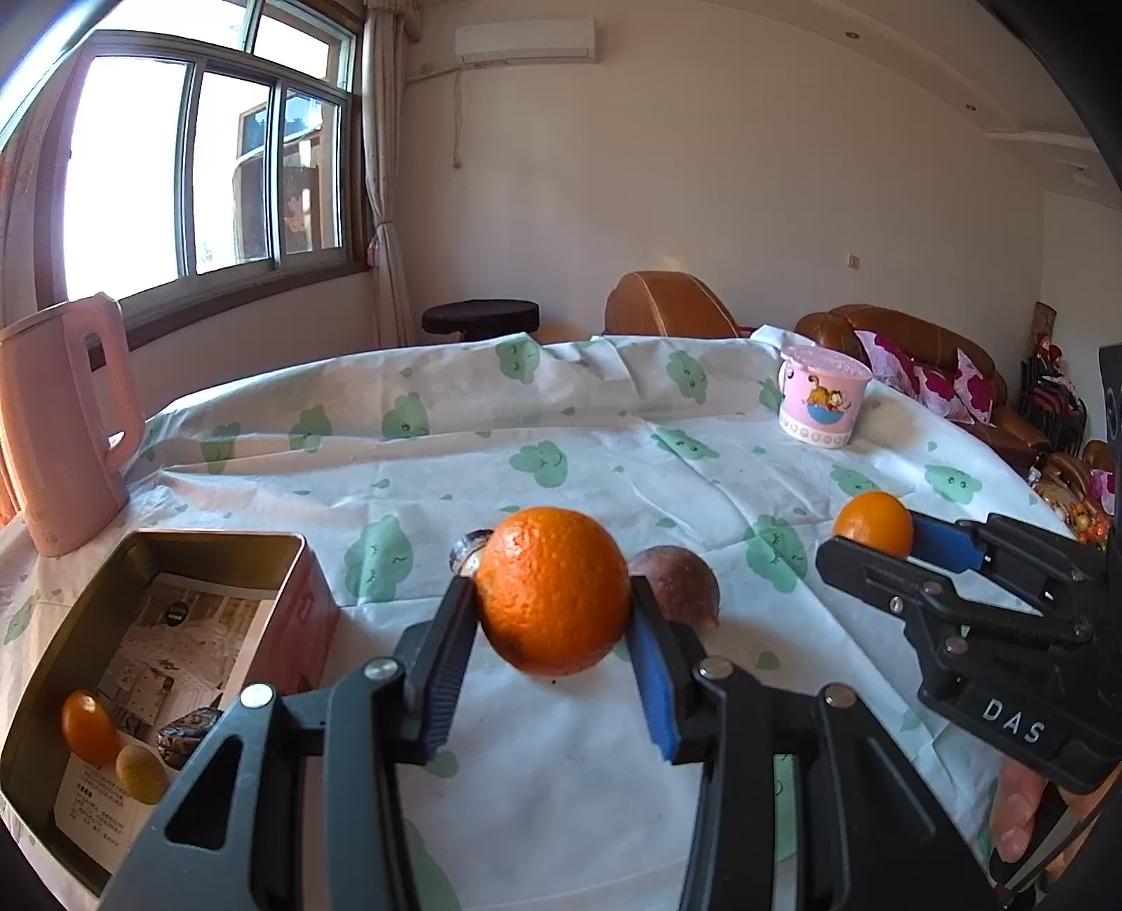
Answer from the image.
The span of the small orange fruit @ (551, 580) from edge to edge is 3.8 centimeters.
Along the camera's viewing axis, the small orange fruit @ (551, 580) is 9.7 centimeters out.
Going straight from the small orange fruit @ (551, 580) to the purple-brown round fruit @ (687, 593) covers 8.9 centimeters.
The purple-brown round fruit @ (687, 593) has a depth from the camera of 16.3 centimeters.
